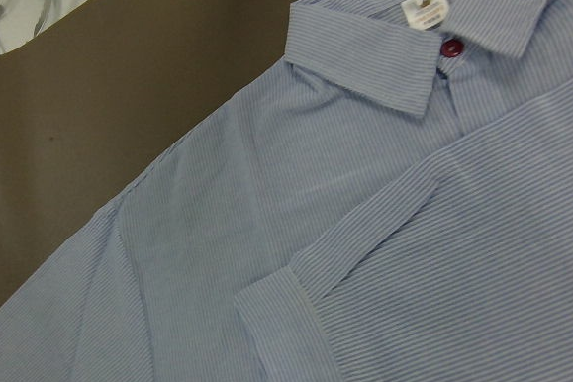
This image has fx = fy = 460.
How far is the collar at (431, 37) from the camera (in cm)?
28.5
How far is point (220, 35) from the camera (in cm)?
35.9
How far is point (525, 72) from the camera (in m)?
0.260
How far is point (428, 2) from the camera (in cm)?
29.4
